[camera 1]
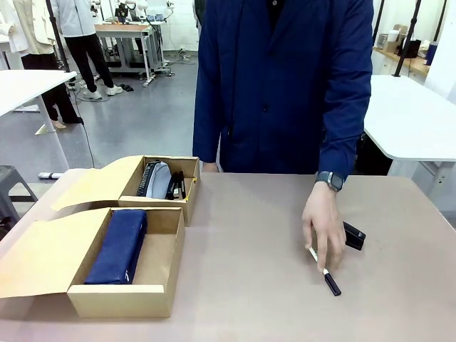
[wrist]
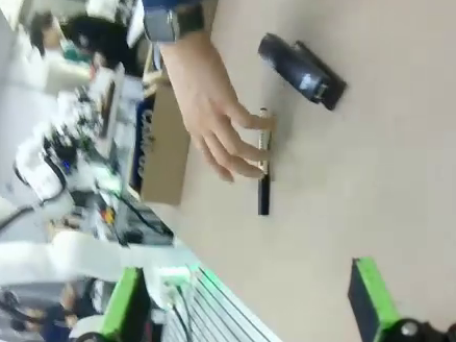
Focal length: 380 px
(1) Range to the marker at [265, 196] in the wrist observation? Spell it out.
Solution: Forty-six centimetres
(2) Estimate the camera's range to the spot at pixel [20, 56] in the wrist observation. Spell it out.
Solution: Five hundred three centimetres
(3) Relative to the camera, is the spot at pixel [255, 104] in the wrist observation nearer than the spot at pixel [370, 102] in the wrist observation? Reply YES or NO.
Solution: NO
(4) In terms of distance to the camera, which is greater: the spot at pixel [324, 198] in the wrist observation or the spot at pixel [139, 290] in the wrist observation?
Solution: The spot at pixel [324, 198] in the wrist observation
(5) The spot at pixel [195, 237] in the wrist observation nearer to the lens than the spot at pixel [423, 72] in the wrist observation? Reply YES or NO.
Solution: NO
